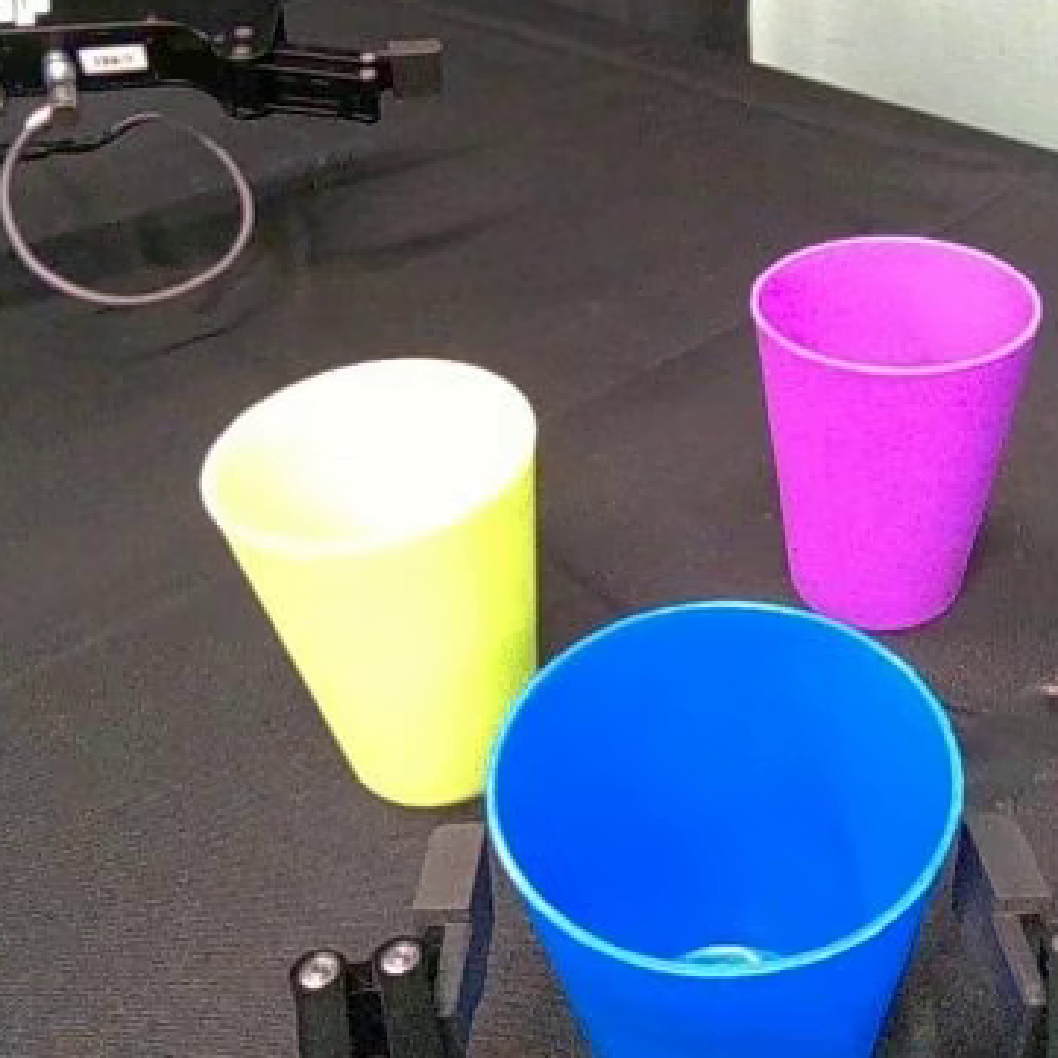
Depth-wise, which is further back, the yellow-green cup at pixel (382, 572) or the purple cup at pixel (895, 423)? purple cup
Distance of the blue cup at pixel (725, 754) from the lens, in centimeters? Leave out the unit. 18.6
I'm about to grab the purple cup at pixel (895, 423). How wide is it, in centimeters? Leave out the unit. 5.3
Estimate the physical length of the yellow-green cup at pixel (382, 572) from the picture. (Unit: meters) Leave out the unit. 0.093
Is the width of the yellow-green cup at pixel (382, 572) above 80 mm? no
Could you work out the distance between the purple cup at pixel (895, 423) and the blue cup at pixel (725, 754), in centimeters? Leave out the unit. 8.7
